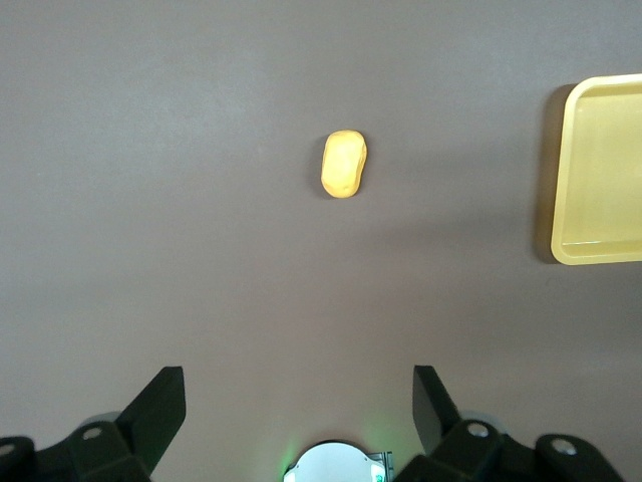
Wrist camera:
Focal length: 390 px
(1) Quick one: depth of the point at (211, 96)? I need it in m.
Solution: ~0.540 meters
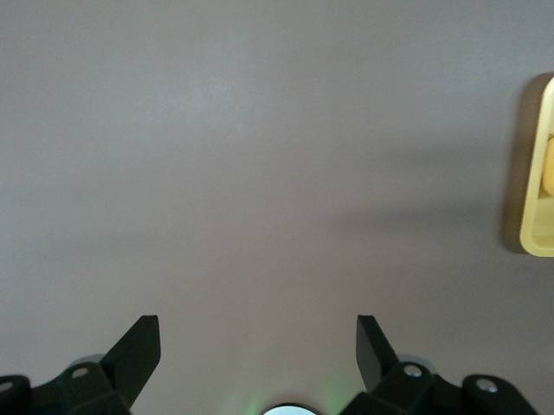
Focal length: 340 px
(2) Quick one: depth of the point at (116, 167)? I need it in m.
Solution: ~0.554 meters
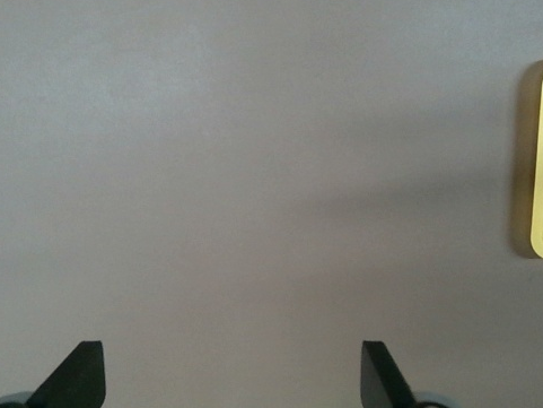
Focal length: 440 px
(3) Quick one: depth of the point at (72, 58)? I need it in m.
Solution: ~0.548 meters
